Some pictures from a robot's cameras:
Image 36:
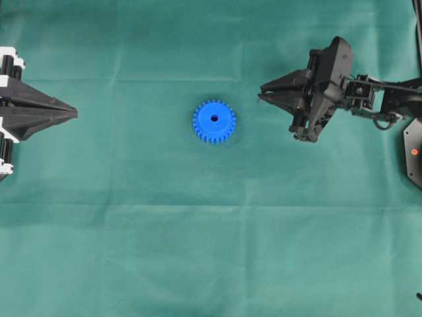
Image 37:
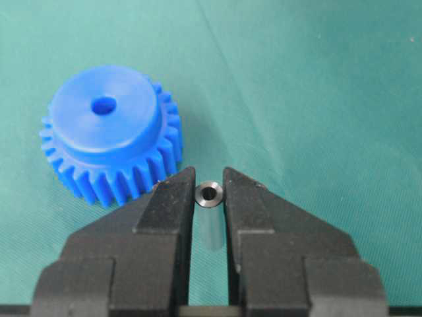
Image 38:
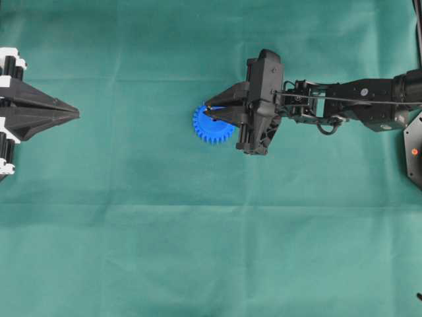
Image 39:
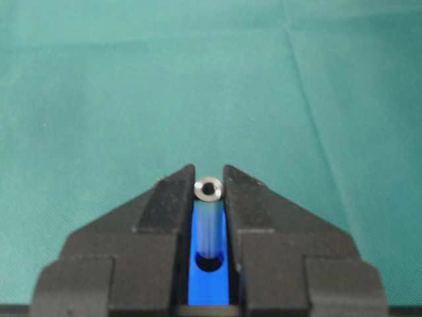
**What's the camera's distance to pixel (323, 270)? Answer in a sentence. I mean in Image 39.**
I'd estimate 8.1 cm.

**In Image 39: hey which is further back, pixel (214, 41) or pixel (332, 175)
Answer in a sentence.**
Pixel (214, 41) is the more distant one.

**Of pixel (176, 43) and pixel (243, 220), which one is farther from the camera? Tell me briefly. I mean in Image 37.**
Probably pixel (176, 43).

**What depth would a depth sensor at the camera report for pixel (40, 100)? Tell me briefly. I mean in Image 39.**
Depth: 29.6 cm.

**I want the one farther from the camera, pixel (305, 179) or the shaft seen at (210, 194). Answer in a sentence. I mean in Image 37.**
Pixel (305, 179) is farther.

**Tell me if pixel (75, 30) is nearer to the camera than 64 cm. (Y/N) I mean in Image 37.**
Y

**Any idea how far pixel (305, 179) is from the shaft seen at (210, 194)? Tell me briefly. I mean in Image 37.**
Looks like 12.0 cm.

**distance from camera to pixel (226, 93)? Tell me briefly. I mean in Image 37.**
About 29.0 cm from the camera.

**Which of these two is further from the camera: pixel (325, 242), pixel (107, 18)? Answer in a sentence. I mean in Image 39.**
Pixel (107, 18) is further.

